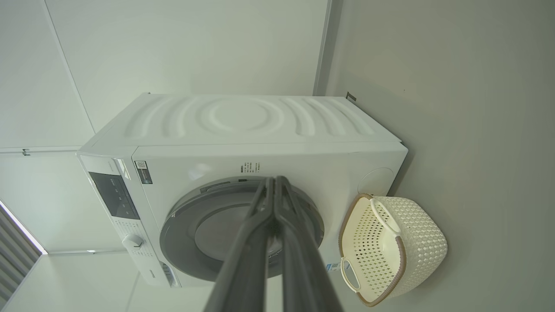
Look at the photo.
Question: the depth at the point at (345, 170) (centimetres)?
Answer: Roughly 56.8 centimetres.

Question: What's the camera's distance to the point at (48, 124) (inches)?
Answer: Roughly 39.7 inches.

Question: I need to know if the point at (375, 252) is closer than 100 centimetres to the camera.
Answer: Yes.

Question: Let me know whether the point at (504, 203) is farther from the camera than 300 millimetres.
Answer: Yes.

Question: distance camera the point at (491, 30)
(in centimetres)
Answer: Roughly 38.9 centimetres.

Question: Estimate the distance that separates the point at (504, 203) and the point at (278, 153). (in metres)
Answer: Roughly 0.445 metres.

